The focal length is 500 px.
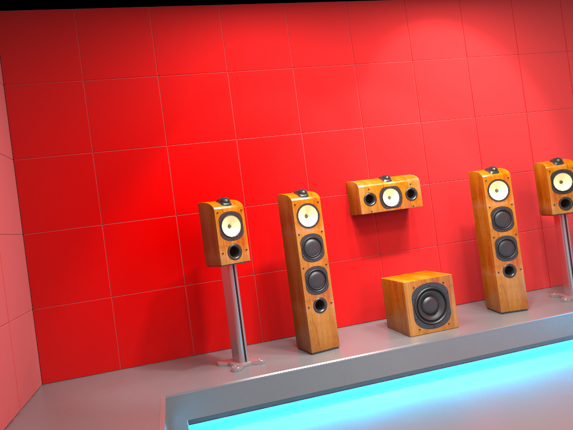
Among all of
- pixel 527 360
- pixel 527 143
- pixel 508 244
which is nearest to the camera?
pixel 527 360

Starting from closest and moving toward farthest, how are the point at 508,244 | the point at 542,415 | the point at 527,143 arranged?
1. the point at 542,415
2. the point at 508,244
3. the point at 527,143

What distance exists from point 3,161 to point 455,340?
3032 mm

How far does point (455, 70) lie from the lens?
4086 millimetres

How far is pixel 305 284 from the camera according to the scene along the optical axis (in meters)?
3.14

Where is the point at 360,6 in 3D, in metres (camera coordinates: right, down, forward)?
(0.58, -1.64, 3.91)

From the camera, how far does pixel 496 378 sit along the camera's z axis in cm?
300

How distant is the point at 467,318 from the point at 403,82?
188cm

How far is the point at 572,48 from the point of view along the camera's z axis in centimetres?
436

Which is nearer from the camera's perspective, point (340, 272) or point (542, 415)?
point (542, 415)

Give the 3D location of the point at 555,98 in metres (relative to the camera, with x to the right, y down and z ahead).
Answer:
(2.34, -1.01, 4.30)

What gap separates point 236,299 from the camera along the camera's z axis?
311 centimetres

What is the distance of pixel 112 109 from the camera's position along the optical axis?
3449mm

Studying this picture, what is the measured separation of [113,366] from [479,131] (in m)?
3.36

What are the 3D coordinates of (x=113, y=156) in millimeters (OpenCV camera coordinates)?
(-1200, -405, 3438)

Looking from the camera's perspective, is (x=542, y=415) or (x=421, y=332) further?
(x=421, y=332)

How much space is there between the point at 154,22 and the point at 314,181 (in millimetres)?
1625

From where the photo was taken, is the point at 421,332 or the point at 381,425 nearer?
the point at 381,425

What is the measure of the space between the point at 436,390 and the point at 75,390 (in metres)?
2.18

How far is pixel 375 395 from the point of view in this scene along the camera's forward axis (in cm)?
299

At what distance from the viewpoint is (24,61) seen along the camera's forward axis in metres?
3.33

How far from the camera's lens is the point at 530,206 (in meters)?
4.20

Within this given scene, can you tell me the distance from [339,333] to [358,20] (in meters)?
2.41
